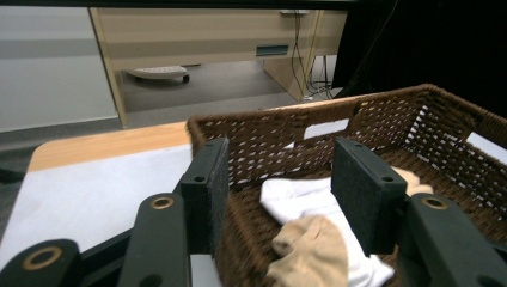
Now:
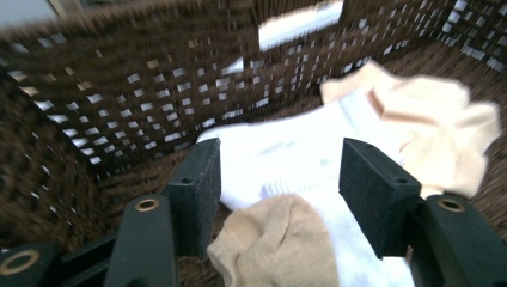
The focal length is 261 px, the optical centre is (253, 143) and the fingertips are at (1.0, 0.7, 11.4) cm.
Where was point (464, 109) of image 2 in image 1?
[416, 187]
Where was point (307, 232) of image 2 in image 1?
[330, 233]
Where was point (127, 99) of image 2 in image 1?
[234, 153]
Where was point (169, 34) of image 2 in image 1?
[266, 125]
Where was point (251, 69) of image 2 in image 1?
[297, 148]
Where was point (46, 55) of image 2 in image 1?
[216, 128]
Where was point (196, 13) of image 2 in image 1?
[281, 118]
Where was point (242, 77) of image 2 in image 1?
[292, 151]
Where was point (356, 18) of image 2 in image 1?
[355, 129]
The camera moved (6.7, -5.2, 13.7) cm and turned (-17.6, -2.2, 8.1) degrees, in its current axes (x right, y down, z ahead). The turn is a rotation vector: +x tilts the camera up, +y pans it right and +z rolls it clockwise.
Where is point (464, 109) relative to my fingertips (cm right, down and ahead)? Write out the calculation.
In image 1: (416, 187)
Lens distortion: small
With the camera's turn undone = (416, 187) rotated by (17.6, 2.2, -8.1) degrees = (431, 81)
Disparity in x = 431 - 464 = -33 px
Pixels from centre = 431 - 253 = 178 px
Depth = (focal length · move right - pixels from centre · move ahead) / disparity = (261 · 6.7 - 178 · 13.7) / (-33) = (1748.7 - 2438.6) / (-33) = -689.9 / (-33) = 20.9 cm
Right of the camera ≈ 17.1 cm
Down from the camera ≈ -2.8 cm
From the fingertips = (right, down, depth) - fingertips = (17.1, -2.8, 20.9) - (1.0, 0.7, 11.4) = (16.1, -3.5, 9.5) cm
Between the fingers? no
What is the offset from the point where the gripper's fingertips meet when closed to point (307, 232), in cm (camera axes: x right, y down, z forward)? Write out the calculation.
In image 1: (330, 233)
Lens distortion: small
With the camera's turn undone = (330, 233) rotated by (17.6, 2.2, -8.1) degrees = (343, 139)
Disparity in y = 139 - 232 = -93 px
Pixels from centre = 139 - 143 = -4 px
Depth = (focal length · move down - pixels from centre · move ahead) / disparity = (261 · (-5.2) - (-4) · 13.7) / (-93) = (-1357.2 - (-54.8)) / (-93) = -1302.4 / (-93) = 14.0 cm
Right of the camera = (x - centre x) · depth / focal length = (307 - 253) · 14.0 / 261 = 2.9 cm
Down from the camera = (y - centre y) · depth / focal length = (232 - 143) · 14.0 / 261 = 4.8 cm
From the fingertips = (right, down, depth) - fingertips = (2.9, 4.8, 14.0) - (1.0, 0.7, 11.4) = (1.9, 4.1, 2.6) cm
Between the fingers? no
